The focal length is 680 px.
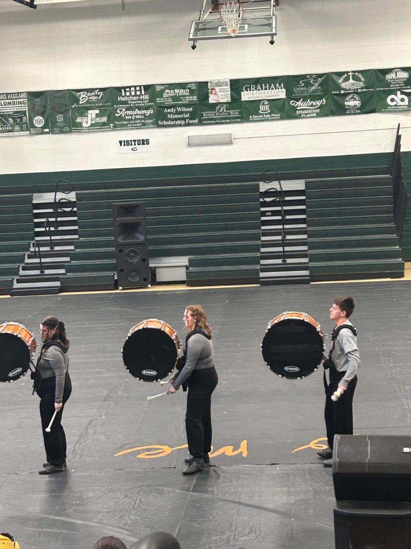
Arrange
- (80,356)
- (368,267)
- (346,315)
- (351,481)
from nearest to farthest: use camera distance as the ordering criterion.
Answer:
(351,481)
(346,315)
(80,356)
(368,267)

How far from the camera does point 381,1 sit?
16.4 meters

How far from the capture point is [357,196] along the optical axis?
15789 mm

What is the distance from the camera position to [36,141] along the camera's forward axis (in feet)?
57.4

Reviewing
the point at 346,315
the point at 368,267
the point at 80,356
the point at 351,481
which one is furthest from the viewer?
the point at 368,267

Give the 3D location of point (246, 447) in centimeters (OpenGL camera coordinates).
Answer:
(38, -159, -620)

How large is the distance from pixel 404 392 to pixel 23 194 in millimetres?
12488

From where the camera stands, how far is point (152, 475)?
5746 mm

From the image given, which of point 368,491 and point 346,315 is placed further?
point 346,315

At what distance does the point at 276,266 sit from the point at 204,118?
4.76 meters

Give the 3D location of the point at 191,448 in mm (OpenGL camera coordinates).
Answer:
(-120, -1494, -5812)

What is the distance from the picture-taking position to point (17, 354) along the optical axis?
20.1ft

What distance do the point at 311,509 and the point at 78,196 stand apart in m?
12.8

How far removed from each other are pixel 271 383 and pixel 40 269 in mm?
8957

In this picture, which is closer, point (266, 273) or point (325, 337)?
point (325, 337)

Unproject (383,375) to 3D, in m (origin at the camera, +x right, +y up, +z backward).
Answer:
(2.09, -1.19, -7.93)

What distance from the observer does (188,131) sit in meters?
17.2

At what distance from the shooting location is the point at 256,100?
16.9m

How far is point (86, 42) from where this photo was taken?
1720 cm

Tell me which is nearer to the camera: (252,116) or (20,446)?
(20,446)

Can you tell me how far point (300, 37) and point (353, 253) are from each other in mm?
5787

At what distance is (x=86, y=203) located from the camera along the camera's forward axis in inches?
650

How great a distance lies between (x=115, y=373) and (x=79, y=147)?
10.1 metres
